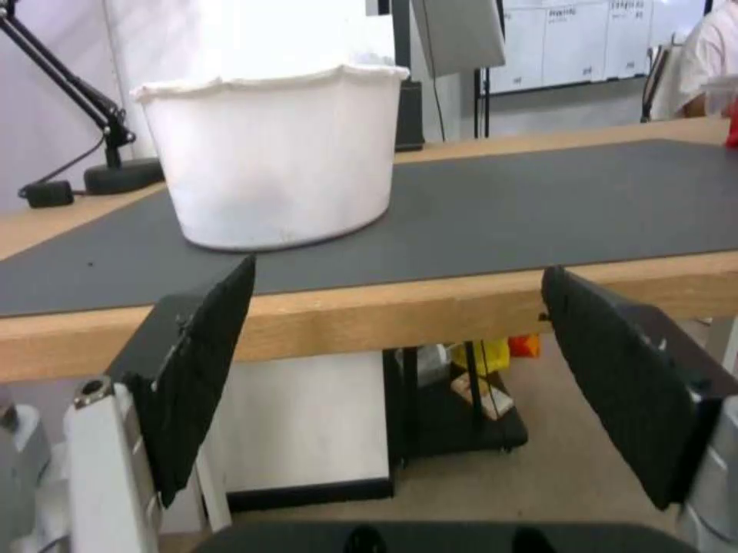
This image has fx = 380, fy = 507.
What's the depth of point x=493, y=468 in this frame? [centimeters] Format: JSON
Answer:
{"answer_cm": 115.5}
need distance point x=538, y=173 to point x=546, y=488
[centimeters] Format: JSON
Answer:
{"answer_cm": 91.1}
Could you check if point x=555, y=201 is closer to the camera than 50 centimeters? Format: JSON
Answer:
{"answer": true}
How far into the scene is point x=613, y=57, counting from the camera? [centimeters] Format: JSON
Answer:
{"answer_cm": 272.6}
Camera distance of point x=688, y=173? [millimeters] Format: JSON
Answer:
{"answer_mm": 387}
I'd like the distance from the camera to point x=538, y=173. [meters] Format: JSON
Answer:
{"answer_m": 0.440}
